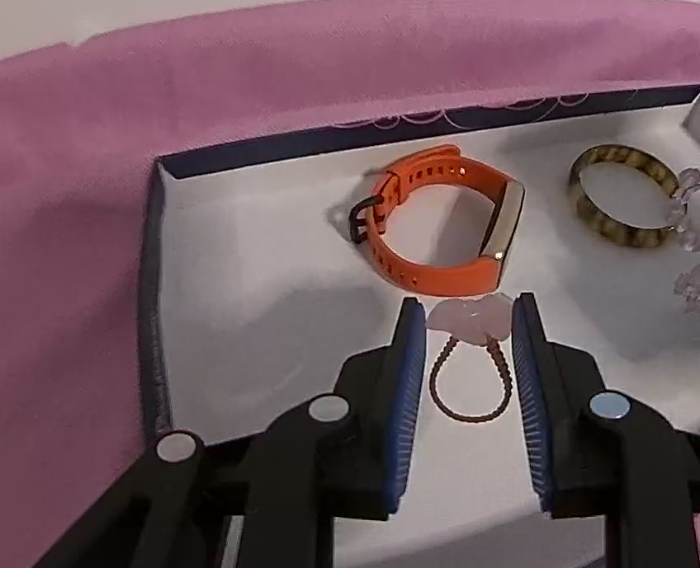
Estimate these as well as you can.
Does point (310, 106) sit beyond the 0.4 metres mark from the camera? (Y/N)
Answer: N.
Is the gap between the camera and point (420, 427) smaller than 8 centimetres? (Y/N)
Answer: N.
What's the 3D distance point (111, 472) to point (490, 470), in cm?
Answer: Just about 13.1 centimetres.
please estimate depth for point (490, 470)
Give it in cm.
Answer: About 15.7 centimetres.
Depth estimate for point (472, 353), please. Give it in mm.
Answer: Close to 180 millimetres.
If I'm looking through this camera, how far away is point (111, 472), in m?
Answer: I'd estimate 0.160 metres.
